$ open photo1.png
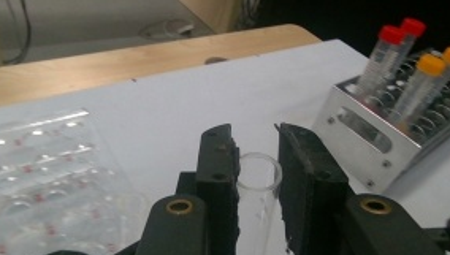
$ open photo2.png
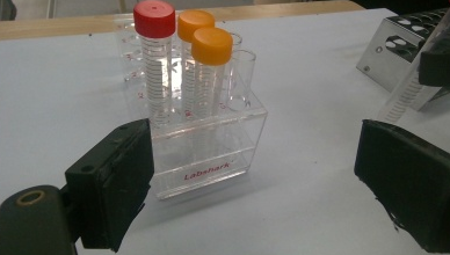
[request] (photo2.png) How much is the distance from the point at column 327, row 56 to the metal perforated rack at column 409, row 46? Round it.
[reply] Around 10 centimetres.
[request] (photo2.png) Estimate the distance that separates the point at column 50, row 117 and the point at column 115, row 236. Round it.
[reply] It comes to 21 centimetres.
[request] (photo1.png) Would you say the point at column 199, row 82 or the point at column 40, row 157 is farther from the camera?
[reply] Farther: the point at column 199, row 82
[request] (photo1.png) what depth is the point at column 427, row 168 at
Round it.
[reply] Somewhere near 40 centimetres.
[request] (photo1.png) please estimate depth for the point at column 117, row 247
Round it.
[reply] That's 18 centimetres.
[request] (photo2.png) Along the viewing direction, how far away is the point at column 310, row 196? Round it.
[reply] The camera is 21 centimetres from the point at column 310, row 196.
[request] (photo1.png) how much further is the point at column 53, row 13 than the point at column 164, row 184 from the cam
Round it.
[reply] I'd say 159 centimetres.
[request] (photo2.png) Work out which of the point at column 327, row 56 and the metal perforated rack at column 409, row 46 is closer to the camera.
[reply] That would be the metal perforated rack at column 409, row 46.
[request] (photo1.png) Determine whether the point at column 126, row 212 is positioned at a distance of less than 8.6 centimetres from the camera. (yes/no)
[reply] no
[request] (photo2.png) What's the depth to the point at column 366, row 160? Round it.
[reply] That's 10 centimetres.
